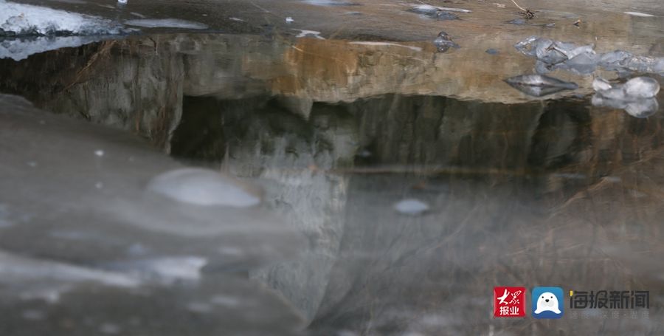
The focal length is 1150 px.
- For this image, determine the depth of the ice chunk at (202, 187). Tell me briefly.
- Roughly 1.89 metres.
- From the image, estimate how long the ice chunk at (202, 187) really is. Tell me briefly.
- 0.18 metres, roughly.
